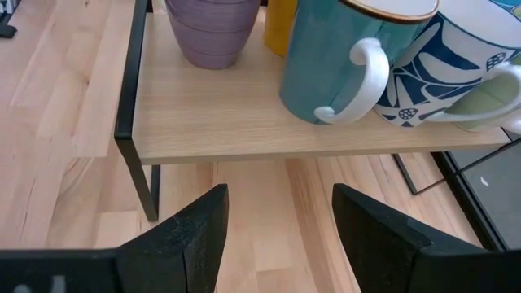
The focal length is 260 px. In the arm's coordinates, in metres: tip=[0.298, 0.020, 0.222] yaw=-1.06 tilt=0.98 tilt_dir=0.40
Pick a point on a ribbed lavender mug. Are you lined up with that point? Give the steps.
Ribbed lavender mug: pixel (212, 24)
Spot straight below the gripper: (233, 280)
Error right in the image ≈ -0.046 m
Error up in the image ≈ 0.165 m
Image right, in the arm's axes = (cos(yaw), sin(yaw)) = (cos(-1.06), sin(-1.06)) = (0.489, -0.872)
Image up, in the arm's axes = (-sin(yaw), cos(yaw)) = (0.872, 0.489)
Move = error right · image right + error up · image up = -0.046 · (0.489, -0.872) + 0.165 · (0.872, 0.489) = (0.121, 0.121) m
Goal = tip + move = (0.298, 0.020) + (0.121, 0.121) = (0.419, 0.141) m
Distance to move = √(0.121² + 0.121²) = 0.171 m
Lined up (within 0.02 m)? 0.171 ≥ 0.02, so no
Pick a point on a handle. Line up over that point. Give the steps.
Handle: pixel (366, 54)
Spot straight below the gripper: (233, 280)
Error right in the image ≈ 0.056 m
Error up in the image ≈ 0.097 m
Image right, in the arm's axes = (cos(yaw), sin(yaw)) = (cos(-1.06), sin(-1.06)) = (0.489, -0.872)
Image up, in the arm's axes = (-sin(yaw), cos(yaw)) = (0.872, 0.489)
Move = error right · image right + error up · image up = 0.056 · (0.489, -0.872) + 0.097 · (0.872, 0.489) = (0.112, -0.001) m
Goal = tip + move = (0.298, 0.020) + (0.112, -0.001) = (0.410, 0.019) m
Distance to move = √(0.112² + (-0.001)²) = 0.112 m
Already lined up (within 0.02 m)? 0.112 ≥ 0.02, so no
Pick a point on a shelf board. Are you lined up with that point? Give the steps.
Shelf board: pixel (214, 117)
Spot straight below the gripper: (233, 280)
Error right in the image ≈ -0.038 m
Error up in the image ≈ 0.113 m
Image right, in the arm's axes = (cos(yaw), sin(yaw)) = (cos(-1.06), sin(-1.06)) = (0.489, -0.872)
Image up, in the arm's axes = (-sin(yaw), cos(yaw)) = (0.872, 0.489)
Move = error right · image right + error up · image up = -0.038 · (0.489, -0.872) + 0.113 · (0.872, 0.489) = (0.080, 0.088) m
Goal = tip + move = (0.298, 0.020) + (0.080, 0.088) = (0.378, 0.108) m
Distance to move = √(0.080² + 0.088²) = 0.119 m
Lined up (within 0.02 m)? 0.119 ≥ 0.02, so no
